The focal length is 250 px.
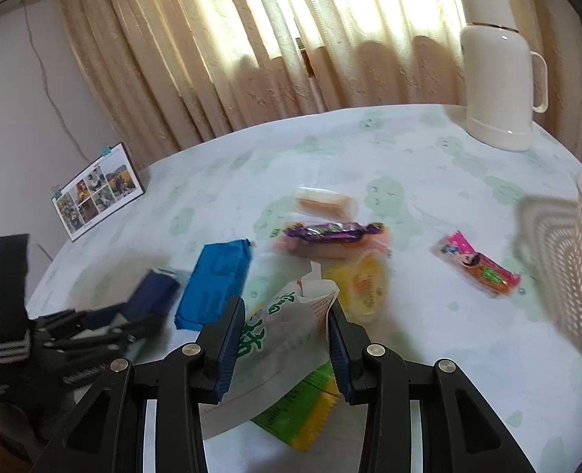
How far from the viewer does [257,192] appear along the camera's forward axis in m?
0.326

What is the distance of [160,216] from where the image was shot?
0.375 meters

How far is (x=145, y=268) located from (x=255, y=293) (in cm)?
17.7

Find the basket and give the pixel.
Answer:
[578,271]

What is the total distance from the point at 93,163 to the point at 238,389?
2.080 ft

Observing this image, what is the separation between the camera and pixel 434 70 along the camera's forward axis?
0.627 metres

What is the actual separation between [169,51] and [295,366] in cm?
109.0

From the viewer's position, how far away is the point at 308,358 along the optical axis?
0.335 ft

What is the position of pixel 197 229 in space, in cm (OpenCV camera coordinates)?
(-12.1, -1.0, 30.4)

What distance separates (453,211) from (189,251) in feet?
0.945

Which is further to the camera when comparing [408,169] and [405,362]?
[408,169]

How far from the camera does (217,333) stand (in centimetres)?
8.5

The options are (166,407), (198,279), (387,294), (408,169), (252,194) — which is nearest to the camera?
(166,407)

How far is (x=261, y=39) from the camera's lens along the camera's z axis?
632mm

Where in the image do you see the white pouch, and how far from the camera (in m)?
(281,340), 0.099 m

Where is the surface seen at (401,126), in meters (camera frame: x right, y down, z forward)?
(0.186, -0.183, 0.354)

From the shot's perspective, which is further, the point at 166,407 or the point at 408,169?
the point at 408,169

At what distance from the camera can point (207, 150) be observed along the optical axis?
49.1 centimetres

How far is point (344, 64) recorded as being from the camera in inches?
24.41
